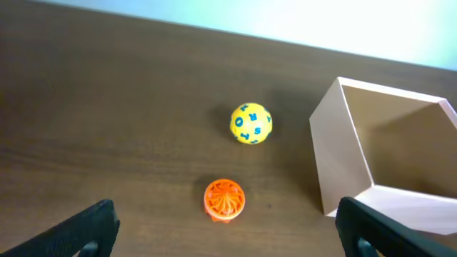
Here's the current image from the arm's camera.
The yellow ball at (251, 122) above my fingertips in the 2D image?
Yes
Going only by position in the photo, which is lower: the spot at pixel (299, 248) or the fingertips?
The spot at pixel (299, 248)
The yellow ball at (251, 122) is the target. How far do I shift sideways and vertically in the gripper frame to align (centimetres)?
Right 3.2 centimetres, down 6.6 centimetres
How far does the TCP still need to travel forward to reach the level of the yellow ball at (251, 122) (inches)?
9.2 inches
